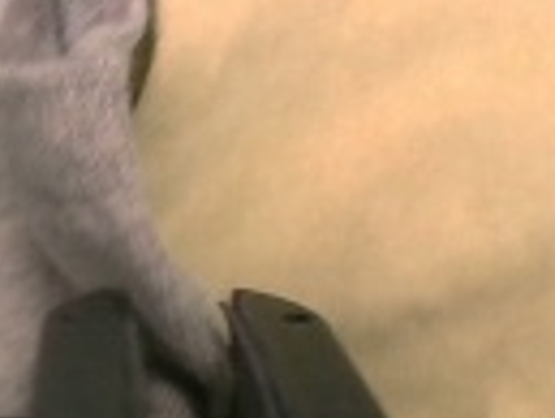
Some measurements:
Query: Depth of the pale yellow sock at <397, 118> from the viewer? Measure in centimeters. Return JSON.
Result: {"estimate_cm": 13.9}
Query: Give me the range from the camera to the spot at <58, 114>. Measure in centimeters. Return JSON.
Result: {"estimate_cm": 8.4}
Query: Depth to the spot at <484, 58>, please. Measure in centimeters. Return JSON.
Result: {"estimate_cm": 14.6}
Query: Do you think the spot at <187, 174> or the spot at <36, 135> is closer to the camera? Return JSON.
Result: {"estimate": "spot at <36, 135>"}
Query: What's the camera depth reading for the spot at <251, 217>? Measure in centimeters. Return JSON.
Result: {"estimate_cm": 13.1}
